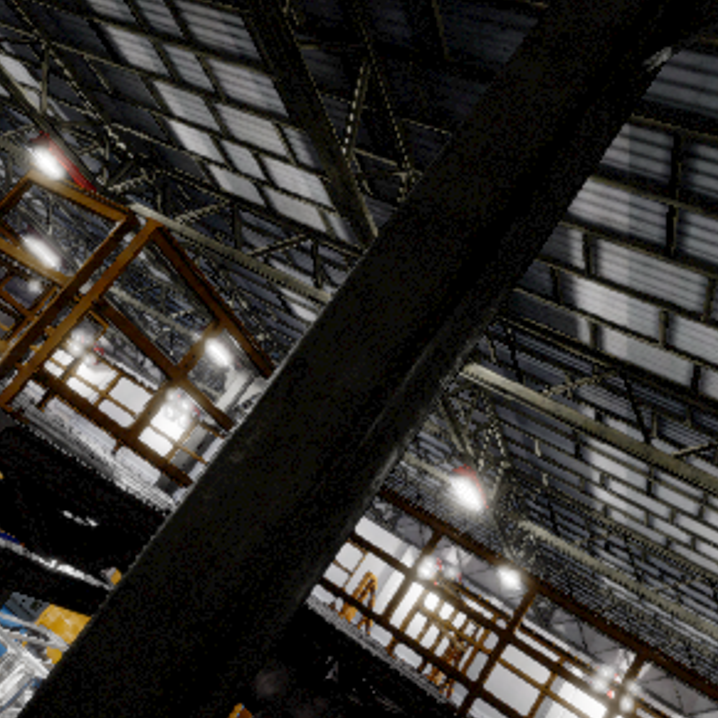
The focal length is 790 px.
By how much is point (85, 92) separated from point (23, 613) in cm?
1170

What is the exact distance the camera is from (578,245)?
9.10m

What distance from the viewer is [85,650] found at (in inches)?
99.0

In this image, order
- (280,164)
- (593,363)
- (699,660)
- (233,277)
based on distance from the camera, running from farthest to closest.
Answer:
(699,660), (233,277), (280,164), (593,363)

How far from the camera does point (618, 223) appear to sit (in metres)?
8.29

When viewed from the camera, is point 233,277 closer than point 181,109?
No

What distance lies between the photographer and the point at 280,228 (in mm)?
14551

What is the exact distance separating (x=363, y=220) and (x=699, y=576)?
12347 mm

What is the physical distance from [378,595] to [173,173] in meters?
22.8

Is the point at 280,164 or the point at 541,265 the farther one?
the point at 280,164

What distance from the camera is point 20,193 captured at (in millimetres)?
5185

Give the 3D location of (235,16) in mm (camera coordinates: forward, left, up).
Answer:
(9408, 1463, 4092)

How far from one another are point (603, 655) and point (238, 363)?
19064mm

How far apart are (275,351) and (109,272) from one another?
18.8 metres

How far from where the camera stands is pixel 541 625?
30.3m

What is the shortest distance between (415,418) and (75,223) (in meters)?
23.7

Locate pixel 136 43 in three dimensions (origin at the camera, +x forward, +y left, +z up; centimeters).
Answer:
(1165, 326, 465)

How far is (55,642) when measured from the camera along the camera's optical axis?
1088cm

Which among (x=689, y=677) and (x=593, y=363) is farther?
(x=593, y=363)

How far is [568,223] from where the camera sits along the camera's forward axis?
8703 millimetres

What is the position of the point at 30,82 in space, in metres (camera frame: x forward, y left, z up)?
(16.14, 6.65, 5.63)

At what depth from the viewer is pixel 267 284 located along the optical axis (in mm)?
18147

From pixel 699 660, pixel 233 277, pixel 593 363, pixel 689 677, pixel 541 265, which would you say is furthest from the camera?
pixel 699 660
